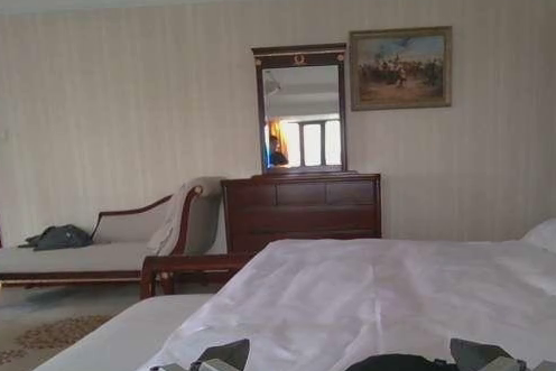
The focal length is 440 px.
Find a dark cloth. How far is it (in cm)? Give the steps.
Location: (54, 238)
Edge pixels: (26, 240), (89, 234)
Size in pixels = sqrt((89 - 26)^2 + (240 - 234)^2) = 63 px
Actual size ≈ 47.6 cm
Depth = focal length * actual size / size in pixels = 440 * 47.6 / 63 = 332.4 cm
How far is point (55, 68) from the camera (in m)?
3.508
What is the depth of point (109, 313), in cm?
293.5
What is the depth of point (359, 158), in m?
3.539
